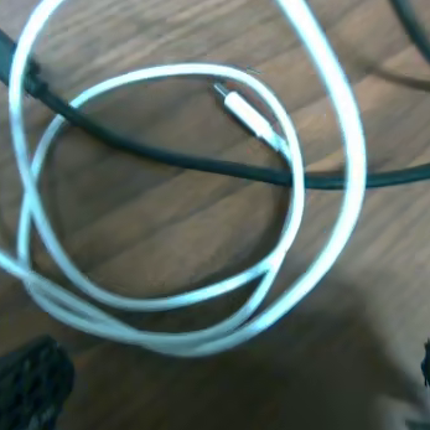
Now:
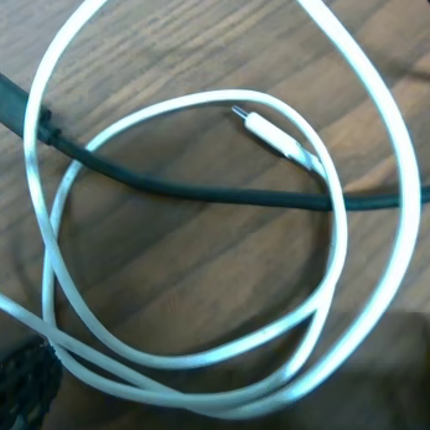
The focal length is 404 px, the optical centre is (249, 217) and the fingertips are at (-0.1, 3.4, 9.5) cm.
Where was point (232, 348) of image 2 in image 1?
[193, 296]
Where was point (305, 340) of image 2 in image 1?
[255, 294]
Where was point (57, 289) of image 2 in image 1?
[34, 234]
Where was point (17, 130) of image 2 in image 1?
[4, 79]
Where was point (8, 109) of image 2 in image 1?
out of view
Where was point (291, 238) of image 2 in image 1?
[255, 208]
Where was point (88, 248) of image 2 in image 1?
[67, 198]
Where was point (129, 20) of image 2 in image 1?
out of view
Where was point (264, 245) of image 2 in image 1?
[231, 212]
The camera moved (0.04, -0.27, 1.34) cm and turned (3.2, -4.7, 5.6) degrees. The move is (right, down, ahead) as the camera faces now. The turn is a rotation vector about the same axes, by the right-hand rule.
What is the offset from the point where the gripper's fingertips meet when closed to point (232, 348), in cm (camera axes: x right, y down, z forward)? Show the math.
Match in image 1: (193, 296)
Lens distortion: small
With the camera's turn undone = (193, 296) rotated by (-3.2, 4.7, -5.6) degrees = (235, 323)
Parallax in y = 323 - 348 = -25 px
Pixels from centre = 323 - 217 = 106 px
Depth = (focal length × move down - pixels from centre × move ahead) / parallax = (404 × (-0.27) - 106 × 1.34) / (-25) = (-109.08 - 142.04) / (-25) = -251.12 / (-25) = 10.0 cm
Right of the camera = (x - centre x) × depth / focal length = (232 - 249) × 10.0 / 404 = -0.4 cm
Down from the camera = (y - centre y) × depth / focal length = (348 - 217) × 10.0 / 404 = 3.2 cm
From the fingertips = (right, down, depth) - fingertips = (-0.4, 3.2, 10.0) - (-0.1, 3.4, 9.5) = (-0.3, -0.2, 0.5) cm
If I closed now, would that point be between the fingertips? yes
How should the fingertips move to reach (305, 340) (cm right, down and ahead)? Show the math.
Match in image 1: (255, 294)
Lens distortion: small
With the camera's turn undone = (255, 294) rotated by (-3.2, 4.7, -5.6) degrees = (297, 316)
Parallax in y = 316 - 340 = -24 px
Pixels from centre = 316 - 217 = 99 px
Depth = (focal length × move down - pixels from centre × move ahead) / parallax = (404 × (-0.27) - 99 × 1.34) / (-24) = (-109.08 - 132.66) / (-24) = -241.74 / (-24) = 10.1 cm
Right of the camera = (x - centre x) × depth / focal length = (305 - 249) × 10.1 / 404 = 1.4 cm
Down from the camera = (y - centre y) × depth / focal length = (340 - 217) × 10.1 / 404 = 3.1 cm
From the fingertips = (right, down, depth) - fingertips = (1.4, 3.1, 10.1) - (-0.1, 3.4, 9.5) = (1.5, -0.3, 0.6) cm
If I closed now, would that point be between the fingertips? maybe
